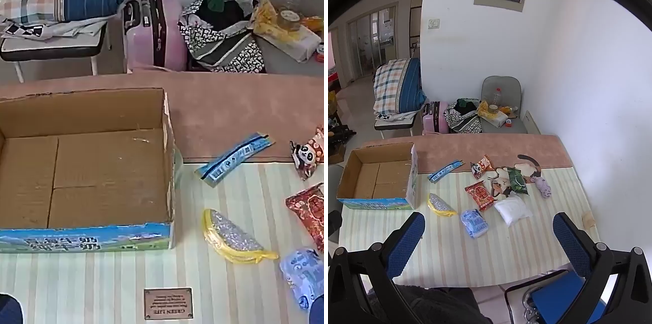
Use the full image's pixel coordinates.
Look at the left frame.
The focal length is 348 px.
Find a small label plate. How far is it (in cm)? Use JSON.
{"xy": [168, 303], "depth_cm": 51.3}
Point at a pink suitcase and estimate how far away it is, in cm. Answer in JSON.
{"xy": [156, 34], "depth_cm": 116.3}
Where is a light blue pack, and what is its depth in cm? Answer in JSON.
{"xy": [307, 276], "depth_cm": 49.9}
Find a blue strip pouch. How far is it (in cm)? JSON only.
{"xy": [233, 158], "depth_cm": 61.3}
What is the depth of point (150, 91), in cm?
57.3
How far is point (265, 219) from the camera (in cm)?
57.9
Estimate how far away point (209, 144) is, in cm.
64.8
